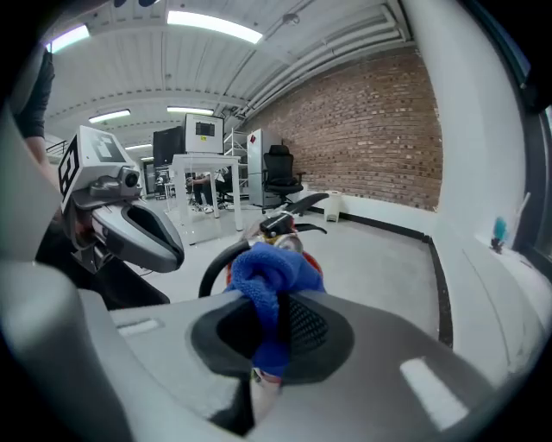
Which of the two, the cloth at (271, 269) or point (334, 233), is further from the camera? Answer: It would be point (334, 233).
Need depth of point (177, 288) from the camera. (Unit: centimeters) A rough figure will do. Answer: Around 55 cm.
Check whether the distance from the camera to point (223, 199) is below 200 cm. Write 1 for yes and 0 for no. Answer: 0
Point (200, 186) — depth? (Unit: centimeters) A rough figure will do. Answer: I'd say 226 cm.
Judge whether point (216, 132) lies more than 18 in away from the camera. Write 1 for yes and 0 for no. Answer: 1
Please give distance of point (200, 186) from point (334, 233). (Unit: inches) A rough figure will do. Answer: Around 96 in.
